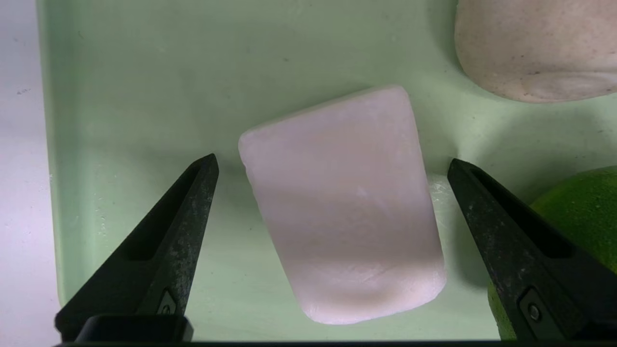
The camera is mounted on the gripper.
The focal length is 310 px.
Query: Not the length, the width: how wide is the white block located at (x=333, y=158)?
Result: Roughly 2.3 in
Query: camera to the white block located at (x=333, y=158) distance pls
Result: Roughly 4.0 in
